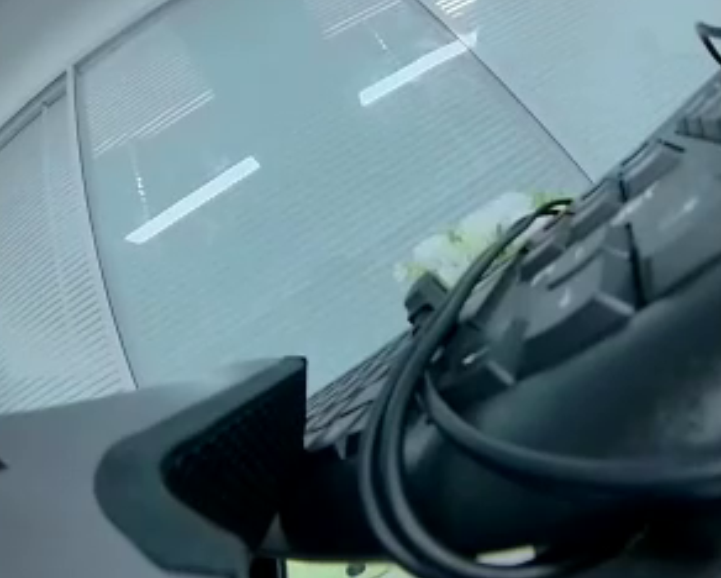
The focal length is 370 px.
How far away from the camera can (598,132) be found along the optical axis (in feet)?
1.307

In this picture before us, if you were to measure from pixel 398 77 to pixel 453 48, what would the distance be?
94 mm

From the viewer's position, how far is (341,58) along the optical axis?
1.487ft

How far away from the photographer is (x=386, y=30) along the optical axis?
0.447 m

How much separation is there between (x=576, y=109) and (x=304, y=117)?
0.371 metres

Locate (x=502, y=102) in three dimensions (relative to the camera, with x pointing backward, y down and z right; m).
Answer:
(-0.418, -0.237, 0.185)

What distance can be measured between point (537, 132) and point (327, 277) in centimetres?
32.0

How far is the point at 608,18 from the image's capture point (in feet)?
1.326

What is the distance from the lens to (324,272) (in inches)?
17.25

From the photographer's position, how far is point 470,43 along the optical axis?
432 mm

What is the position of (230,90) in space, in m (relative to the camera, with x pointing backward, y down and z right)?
(-0.477, -0.276, -0.196)

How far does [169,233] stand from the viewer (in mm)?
476

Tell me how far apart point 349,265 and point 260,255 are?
110mm

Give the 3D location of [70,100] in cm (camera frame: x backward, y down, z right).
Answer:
(-52.4, -29.4, -52.8)

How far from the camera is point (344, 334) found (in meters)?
0.430

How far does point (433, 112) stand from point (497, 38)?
6.58 inches

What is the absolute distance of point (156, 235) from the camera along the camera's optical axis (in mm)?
480

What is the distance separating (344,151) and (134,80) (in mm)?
398
